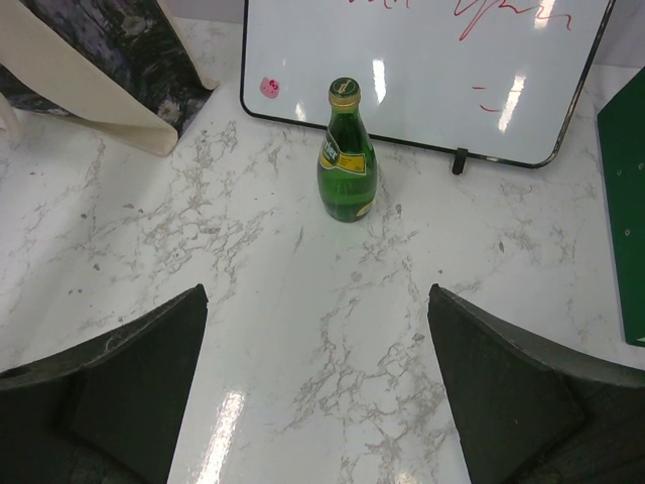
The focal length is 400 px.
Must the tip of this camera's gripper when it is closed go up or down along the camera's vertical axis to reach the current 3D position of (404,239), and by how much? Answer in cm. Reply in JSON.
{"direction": "up", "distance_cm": 2.5}

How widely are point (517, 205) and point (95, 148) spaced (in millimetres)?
595

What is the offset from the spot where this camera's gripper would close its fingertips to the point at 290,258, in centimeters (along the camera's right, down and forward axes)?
(-3.4, -0.2, 32.6)

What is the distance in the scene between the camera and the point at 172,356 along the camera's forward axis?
0.389 ft

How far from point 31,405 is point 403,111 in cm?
50.0

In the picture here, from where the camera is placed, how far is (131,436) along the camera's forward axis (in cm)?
9.3

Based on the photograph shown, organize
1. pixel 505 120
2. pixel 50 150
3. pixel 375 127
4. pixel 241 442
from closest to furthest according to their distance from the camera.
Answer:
1. pixel 241 442
2. pixel 505 120
3. pixel 375 127
4. pixel 50 150

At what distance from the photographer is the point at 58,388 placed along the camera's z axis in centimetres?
6.9

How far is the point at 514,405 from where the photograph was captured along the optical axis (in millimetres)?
81

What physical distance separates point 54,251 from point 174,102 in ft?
0.86

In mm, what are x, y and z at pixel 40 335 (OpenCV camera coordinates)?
(-327, 108, 455)

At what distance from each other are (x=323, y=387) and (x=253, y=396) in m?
0.07

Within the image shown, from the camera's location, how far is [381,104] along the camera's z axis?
50.4 centimetres

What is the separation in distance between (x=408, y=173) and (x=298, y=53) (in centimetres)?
21.2

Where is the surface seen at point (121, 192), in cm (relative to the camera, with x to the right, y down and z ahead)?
(-27.5, -7.0, 54.1)

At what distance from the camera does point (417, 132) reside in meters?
0.50

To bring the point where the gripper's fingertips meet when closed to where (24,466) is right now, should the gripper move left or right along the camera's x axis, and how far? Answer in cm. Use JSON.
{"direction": "left", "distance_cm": 4.6}

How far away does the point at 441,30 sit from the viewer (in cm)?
45.5

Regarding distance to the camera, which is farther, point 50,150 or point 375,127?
point 50,150

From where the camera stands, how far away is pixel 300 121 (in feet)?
1.78

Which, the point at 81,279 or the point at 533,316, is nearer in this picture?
the point at 533,316

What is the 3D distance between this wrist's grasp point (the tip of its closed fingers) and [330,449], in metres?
0.29

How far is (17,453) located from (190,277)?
426 millimetres

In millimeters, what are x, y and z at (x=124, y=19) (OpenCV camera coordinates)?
(-229, -261, 456)

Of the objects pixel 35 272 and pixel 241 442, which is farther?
pixel 35 272

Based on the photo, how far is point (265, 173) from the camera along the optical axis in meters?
0.54

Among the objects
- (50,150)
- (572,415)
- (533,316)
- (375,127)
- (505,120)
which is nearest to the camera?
(572,415)
